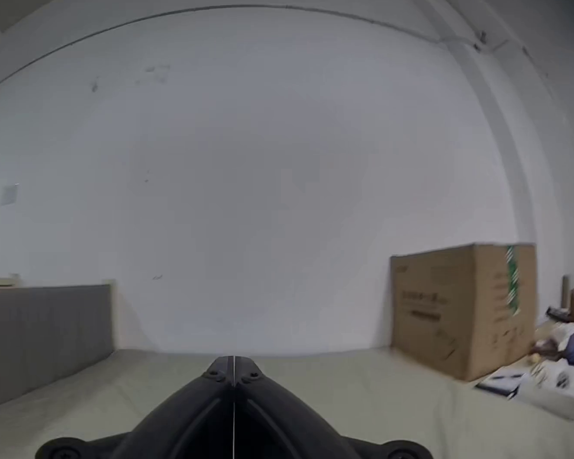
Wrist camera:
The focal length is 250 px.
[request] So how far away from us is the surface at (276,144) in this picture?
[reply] Maybe 136.2 centimetres.
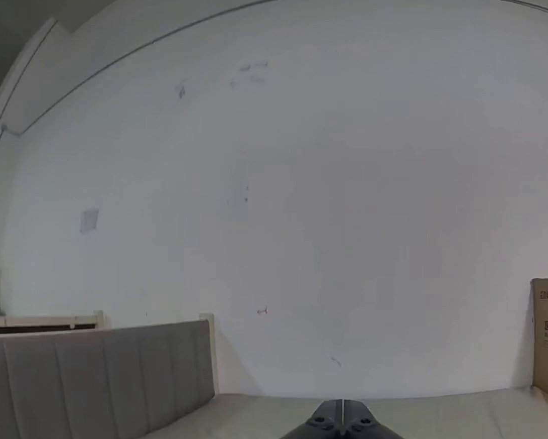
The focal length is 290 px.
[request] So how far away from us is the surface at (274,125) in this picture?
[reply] Maybe 151.8 centimetres.
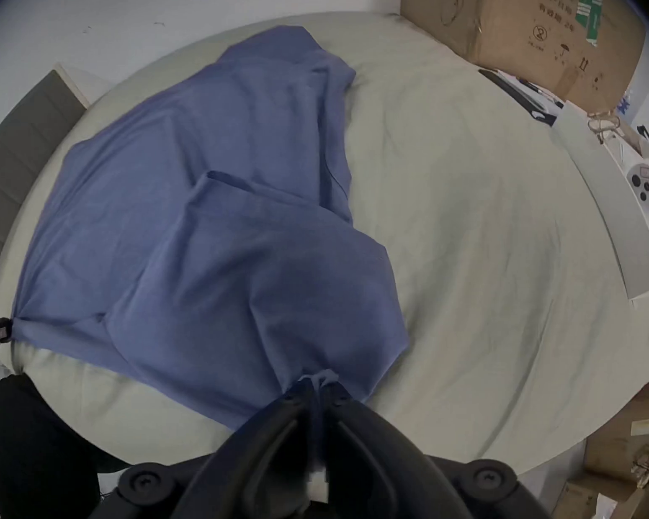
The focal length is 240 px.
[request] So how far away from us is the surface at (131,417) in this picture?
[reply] Maybe 11.8 centimetres.
